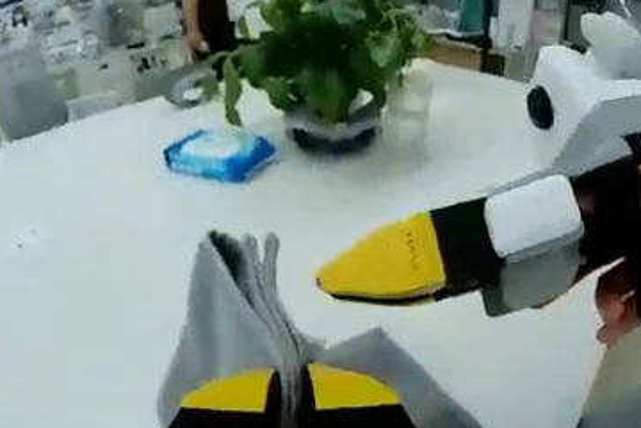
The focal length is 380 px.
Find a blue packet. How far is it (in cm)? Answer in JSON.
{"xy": [214, 154], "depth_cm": 58.9}
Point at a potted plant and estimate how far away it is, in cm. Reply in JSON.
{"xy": [328, 56], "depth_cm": 53.4}
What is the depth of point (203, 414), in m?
0.08
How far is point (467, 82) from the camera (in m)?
1.22
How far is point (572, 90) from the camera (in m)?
0.12
